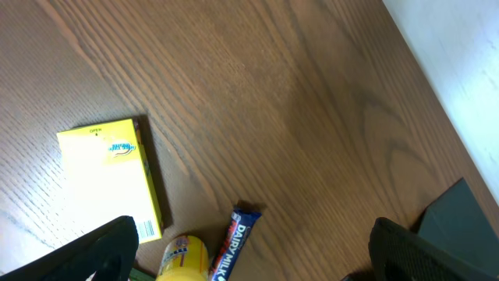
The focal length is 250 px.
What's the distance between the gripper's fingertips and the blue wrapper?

242 millimeters

